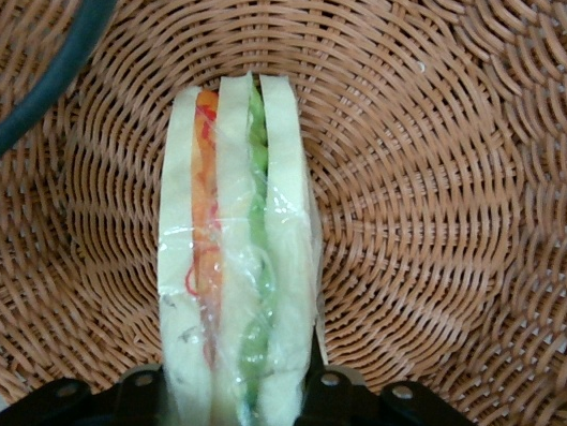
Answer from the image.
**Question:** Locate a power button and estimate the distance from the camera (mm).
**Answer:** no power button in this image

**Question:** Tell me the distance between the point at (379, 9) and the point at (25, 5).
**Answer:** about 138 mm

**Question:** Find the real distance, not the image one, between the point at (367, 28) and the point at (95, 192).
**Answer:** about 147 mm

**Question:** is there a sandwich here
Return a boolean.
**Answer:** true

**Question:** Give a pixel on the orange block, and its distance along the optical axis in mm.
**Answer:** not in the image

